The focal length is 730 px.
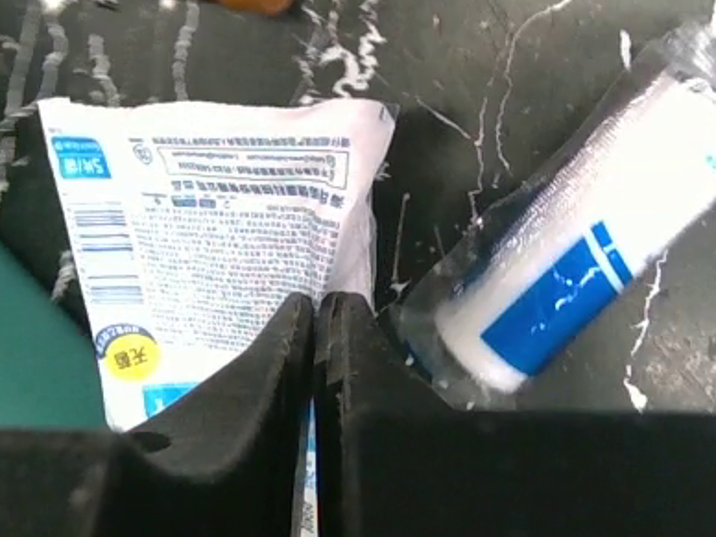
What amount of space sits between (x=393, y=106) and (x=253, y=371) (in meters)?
0.118

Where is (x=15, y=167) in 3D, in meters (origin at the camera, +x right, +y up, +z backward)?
(-0.112, 0.033, -0.234)

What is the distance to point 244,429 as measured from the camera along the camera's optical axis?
7.9cm

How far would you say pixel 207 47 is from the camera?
208mm

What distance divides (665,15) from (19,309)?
201 millimetres

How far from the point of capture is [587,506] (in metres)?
0.032

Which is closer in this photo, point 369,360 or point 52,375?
point 369,360

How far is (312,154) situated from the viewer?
14.1cm

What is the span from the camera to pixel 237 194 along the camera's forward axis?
15.2 centimetres

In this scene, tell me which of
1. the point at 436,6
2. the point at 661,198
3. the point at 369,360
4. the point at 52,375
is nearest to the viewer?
the point at 369,360

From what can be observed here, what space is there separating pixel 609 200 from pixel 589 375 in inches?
2.38

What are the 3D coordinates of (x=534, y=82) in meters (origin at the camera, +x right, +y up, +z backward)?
(0.046, 0.049, -0.188)

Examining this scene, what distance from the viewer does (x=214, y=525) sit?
5.1 cm

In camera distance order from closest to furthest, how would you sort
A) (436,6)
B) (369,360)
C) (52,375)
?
1. (369,360)
2. (436,6)
3. (52,375)

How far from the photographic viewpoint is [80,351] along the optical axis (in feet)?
0.750

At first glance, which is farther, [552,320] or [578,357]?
[578,357]

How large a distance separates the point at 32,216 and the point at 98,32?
0.065m

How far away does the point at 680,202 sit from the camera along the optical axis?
0.529 feet

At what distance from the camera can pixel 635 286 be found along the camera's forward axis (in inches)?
7.65

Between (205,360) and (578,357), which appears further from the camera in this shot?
(578,357)

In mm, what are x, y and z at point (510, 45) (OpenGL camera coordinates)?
(40, 59, -187)
